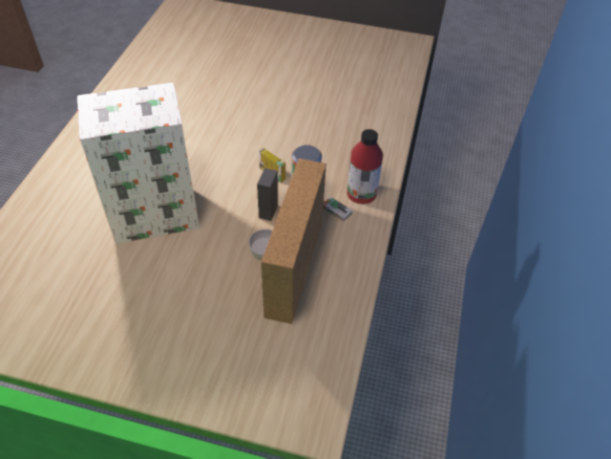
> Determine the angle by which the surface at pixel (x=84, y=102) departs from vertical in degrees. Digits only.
90
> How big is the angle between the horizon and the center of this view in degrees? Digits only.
50
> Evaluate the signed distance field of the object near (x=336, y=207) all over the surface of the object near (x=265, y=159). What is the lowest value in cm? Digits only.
9.9
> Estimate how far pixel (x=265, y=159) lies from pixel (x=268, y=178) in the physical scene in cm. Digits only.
11.8
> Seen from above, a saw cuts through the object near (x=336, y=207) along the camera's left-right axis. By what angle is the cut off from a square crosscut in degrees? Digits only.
50
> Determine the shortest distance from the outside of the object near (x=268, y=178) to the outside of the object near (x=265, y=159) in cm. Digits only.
5.6
